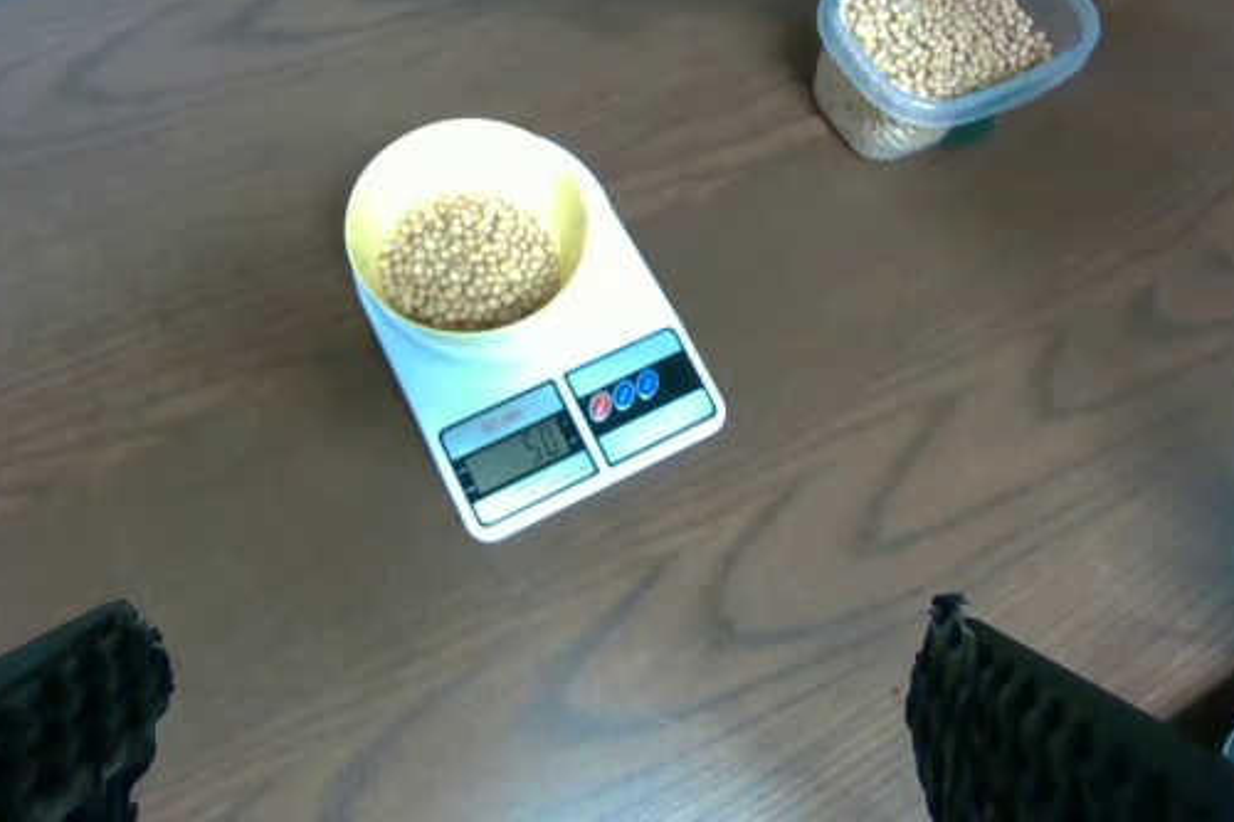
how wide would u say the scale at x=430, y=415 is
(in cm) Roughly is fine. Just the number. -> 15
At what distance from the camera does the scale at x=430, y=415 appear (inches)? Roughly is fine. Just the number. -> 16
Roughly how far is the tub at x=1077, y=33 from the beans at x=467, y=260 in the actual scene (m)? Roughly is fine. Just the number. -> 0.39
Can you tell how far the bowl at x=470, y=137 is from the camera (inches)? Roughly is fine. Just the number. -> 16
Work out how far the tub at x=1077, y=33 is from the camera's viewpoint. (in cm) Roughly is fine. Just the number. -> 47
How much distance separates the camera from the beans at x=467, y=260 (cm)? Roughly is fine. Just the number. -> 42
